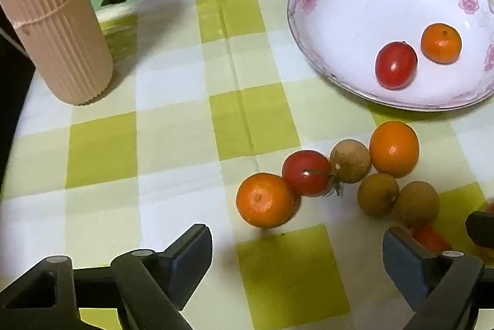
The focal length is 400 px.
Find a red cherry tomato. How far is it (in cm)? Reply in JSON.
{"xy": [396, 63], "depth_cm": 26.2}
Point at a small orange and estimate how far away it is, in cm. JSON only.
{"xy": [393, 147], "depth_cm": 23.5}
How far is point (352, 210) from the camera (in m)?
0.238
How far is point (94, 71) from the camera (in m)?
0.253
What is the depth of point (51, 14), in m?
0.194
